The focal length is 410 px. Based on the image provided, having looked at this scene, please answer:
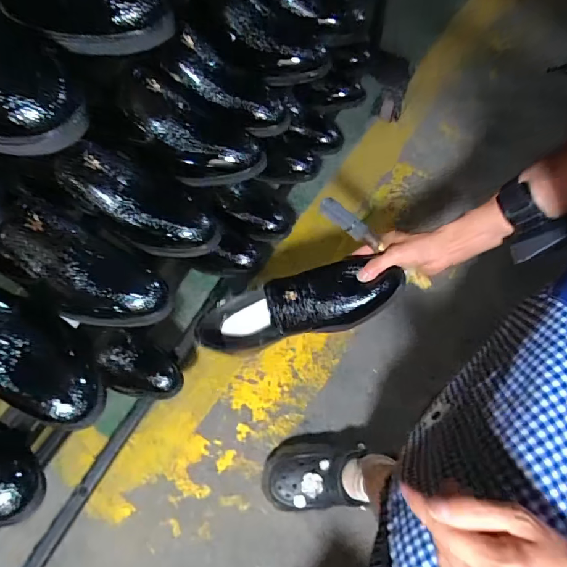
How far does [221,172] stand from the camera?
1.807 ft

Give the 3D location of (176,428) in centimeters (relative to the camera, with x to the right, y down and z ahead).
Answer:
(-19.9, 27.3, 77.5)

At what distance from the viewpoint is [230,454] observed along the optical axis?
0.752 m

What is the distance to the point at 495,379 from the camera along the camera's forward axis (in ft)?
1.286

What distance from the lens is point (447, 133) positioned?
1.054 meters

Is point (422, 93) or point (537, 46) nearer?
point (422, 93)

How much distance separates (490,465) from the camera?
31.9cm

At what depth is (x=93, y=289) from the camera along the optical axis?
1.520 ft

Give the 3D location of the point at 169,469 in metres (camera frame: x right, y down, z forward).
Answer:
(-0.204, 0.339, 0.749)

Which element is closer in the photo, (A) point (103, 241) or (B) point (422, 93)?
(A) point (103, 241)

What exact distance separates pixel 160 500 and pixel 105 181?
55.8cm

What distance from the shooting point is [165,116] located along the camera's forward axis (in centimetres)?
53.1

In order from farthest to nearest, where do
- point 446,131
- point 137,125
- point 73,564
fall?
point 446,131
point 73,564
point 137,125

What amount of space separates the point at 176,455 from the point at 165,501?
0.252ft

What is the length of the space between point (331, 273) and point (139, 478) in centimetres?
51.9

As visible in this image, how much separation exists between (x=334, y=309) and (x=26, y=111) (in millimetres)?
379

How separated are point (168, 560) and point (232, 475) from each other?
0.551ft

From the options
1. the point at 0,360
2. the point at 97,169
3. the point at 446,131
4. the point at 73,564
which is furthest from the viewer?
the point at 446,131

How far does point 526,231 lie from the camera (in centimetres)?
44.6

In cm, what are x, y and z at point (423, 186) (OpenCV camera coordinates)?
(34.4, -23.4, 100.0)

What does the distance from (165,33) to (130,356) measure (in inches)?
19.57

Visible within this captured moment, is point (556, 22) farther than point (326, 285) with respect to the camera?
Yes

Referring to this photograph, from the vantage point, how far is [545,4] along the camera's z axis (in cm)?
142.3
